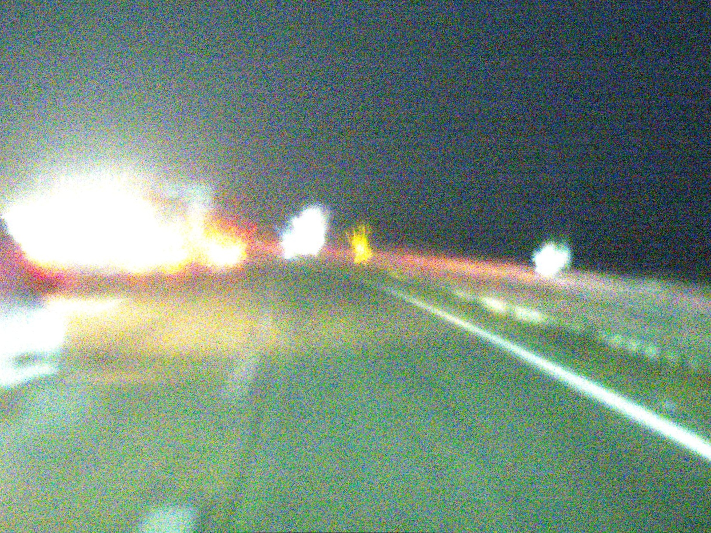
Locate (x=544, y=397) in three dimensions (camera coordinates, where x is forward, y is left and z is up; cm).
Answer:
(1480, -183, -126)

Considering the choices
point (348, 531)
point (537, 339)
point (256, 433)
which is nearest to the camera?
point (348, 531)

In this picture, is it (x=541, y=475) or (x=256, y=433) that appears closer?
(x=541, y=475)

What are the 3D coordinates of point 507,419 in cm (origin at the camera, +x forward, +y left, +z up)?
(1285, -128, -128)

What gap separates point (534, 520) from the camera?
8264 millimetres

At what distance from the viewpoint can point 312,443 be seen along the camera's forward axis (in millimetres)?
11211

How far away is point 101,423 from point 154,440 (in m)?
1.14

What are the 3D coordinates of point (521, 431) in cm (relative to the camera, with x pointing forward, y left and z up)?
(1222, -133, -131)

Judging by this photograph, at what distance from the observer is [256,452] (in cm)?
1067

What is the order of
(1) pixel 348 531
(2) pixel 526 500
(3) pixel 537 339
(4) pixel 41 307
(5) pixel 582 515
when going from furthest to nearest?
(3) pixel 537 339 > (4) pixel 41 307 > (2) pixel 526 500 > (5) pixel 582 515 > (1) pixel 348 531

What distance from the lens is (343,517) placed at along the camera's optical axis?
833 cm

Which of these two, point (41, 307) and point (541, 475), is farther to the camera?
point (41, 307)

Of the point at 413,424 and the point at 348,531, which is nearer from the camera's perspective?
the point at 348,531

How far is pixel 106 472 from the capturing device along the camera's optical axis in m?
9.75

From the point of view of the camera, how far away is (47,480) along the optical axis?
30.9 ft

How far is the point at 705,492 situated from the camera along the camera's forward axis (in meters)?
9.22

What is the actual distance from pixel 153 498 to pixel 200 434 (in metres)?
2.95

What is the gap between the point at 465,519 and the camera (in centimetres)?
830

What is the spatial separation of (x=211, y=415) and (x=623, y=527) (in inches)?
205

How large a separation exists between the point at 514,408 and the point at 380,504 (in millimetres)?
5563

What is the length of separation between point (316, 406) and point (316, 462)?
341cm

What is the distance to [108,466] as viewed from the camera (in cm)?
1002

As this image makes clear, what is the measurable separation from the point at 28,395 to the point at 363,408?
9.75 feet
